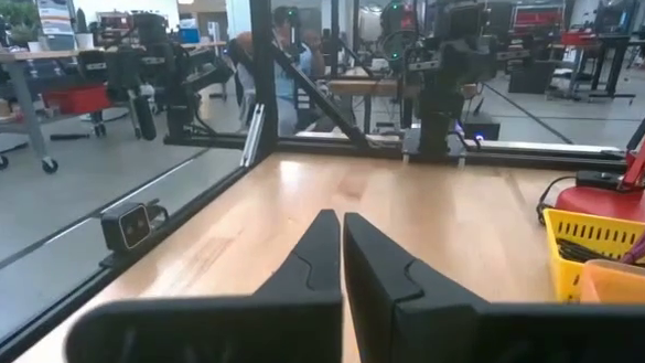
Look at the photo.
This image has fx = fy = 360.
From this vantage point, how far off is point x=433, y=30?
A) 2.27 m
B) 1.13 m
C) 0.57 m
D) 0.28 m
C)
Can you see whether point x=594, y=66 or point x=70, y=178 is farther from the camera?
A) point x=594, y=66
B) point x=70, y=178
A)
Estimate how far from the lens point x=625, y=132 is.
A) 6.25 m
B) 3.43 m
B)
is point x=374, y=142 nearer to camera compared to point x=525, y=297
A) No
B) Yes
A)
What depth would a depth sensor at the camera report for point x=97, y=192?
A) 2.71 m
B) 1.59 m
A)
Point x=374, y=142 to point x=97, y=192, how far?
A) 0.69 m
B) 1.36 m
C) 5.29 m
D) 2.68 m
D)
